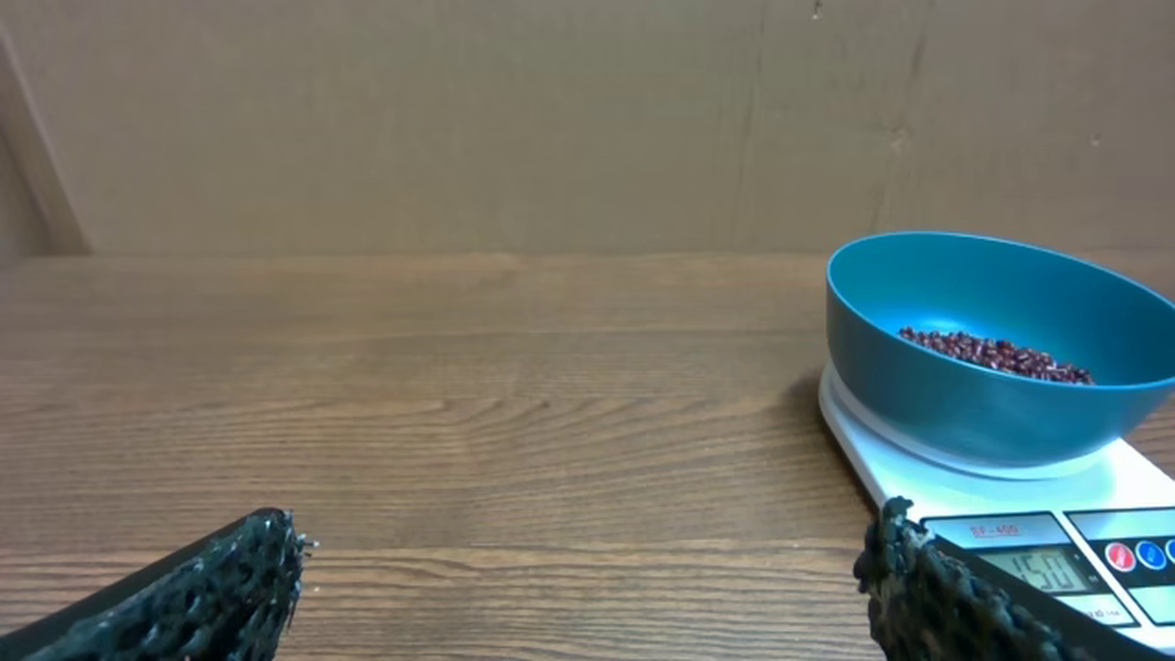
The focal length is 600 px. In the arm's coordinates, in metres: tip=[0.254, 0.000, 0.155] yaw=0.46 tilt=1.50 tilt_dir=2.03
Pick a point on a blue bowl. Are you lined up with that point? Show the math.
Blue bowl: at (931, 281)
Spot straight below the gripper: below the image
Gap right in the image ≈ 0.225 m
Gap up in the image ≈ 0.286 m
Image right, in the arm's axes = (cos(yaw), sin(yaw)) = (cos(0.46), sin(0.46)) = (0.896, 0.444)
Image up, in the arm's axes = (-sin(yaw), cos(yaw)) = (-0.444, 0.896)
Move = gap right * image right + gap up * image up = 0.225 * (0.896, 0.444) + 0.286 * (-0.444, 0.896) = (0.075, 0.356) m
New position = tip + move = (0.254, 0.000) + (0.075, 0.356) = (0.329, 0.356) m
Length of the move = sqrt(0.075^2 + 0.356^2) = 0.364 m
Lined up (within 0.02 m)? 0.364 >= 0.02, so no
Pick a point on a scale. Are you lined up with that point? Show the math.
Scale: at (1067, 522)
Spot straight below the gripper: below the image
Gap right in the image ≈ 0.231 m
Gap up in the image ≈ 0.133 m
Image right, in the arm's axes = (cos(yaw), sin(yaw)) = (cos(0.46), sin(0.46)) = (0.896, 0.444)
Image up, in the arm's axes = (-sin(yaw), cos(yaw)) = (-0.444, 0.896)
Move = gap right * image right + gap up * image up = 0.231 * (0.896, 0.444) + 0.133 * (-0.444, 0.896) = (0.148, 0.222) m
New position = tip + move = (0.254, 0.000) + (0.148, 0.222) = (0.402, 0.222) m
Length of the move = sqrt(0.148^2 + 0.222^2) = 0.267 m
Lined up (within 0.02 m)? 0.267 >= 0.02, so no
